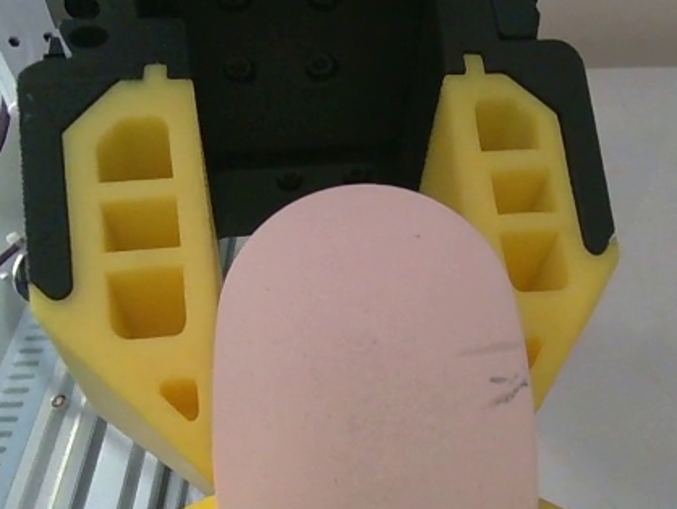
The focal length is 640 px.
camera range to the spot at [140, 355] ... 3.4 inches
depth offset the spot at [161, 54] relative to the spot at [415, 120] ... -1.0 inches
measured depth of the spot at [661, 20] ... 26.5 inches
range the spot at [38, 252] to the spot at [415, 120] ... 3.0 inches
